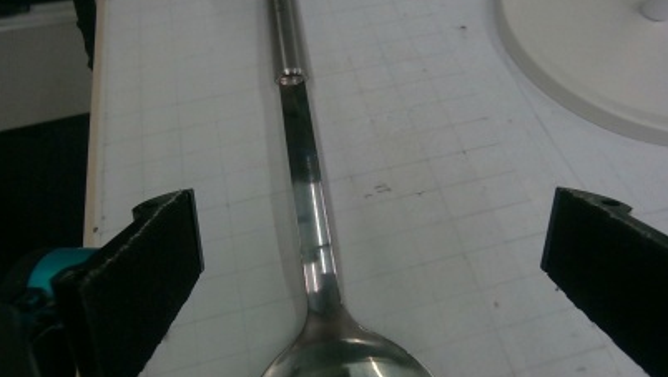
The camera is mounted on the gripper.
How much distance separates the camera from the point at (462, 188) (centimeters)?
Around 20.6 centimeters.
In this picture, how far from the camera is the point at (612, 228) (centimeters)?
Around 7.1 centimeters.
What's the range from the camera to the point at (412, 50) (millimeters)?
Around 253 millimeters.
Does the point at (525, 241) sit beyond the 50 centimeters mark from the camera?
No.
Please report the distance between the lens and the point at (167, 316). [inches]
Around 2.9 inches.
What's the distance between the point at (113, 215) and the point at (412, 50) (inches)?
Around 8.6 inches.
